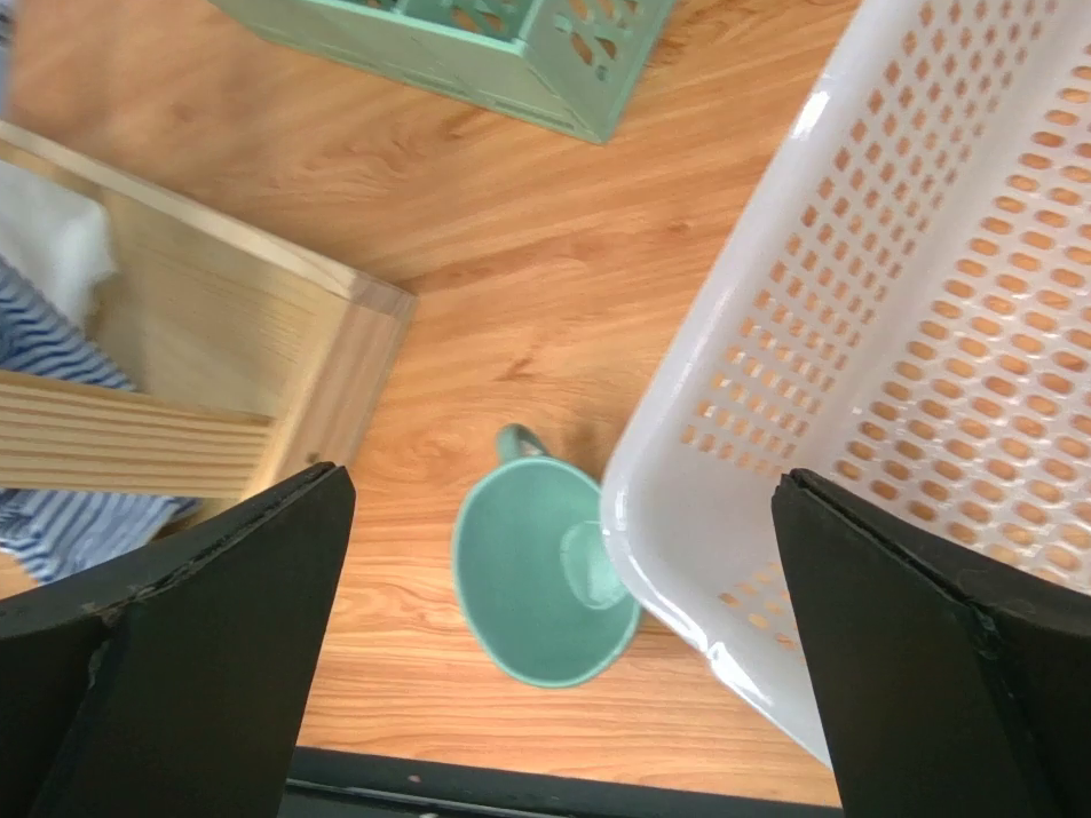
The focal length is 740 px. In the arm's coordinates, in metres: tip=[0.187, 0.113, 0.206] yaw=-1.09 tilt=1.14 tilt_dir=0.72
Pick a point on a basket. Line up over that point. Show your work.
Basket: pixel (988, 335)
Going straight down, the gripper lands at: (732, 515)
Error right in the image ≈ 0.092 m
Error up in the image ≈ 0.070 m
Image right, in the arm's axes = (cos(yaw), sin(yaw)) = (cos(-1.09), sin(-1.09)) = (0.462, -0.887)
Image up, in the arm's axes = (-sin(yaw), cos(yaw)) = (0.887, 0.462)
Move = error right × image right + error up × image up = 0.092 × (0.462, -0.887) + 0.070 × (0.887, 0.462) = (0.105, -0.049) m
Target = tip + move = (0.187, 0.113) + (0.105, -0.049) = (0.292, 0.064) m
Distance to move = √(0.105² + (-0.049)²) = 0.116 m
Already lined up (within 0.02 m)? 0.116 ≥ 0.02, so no
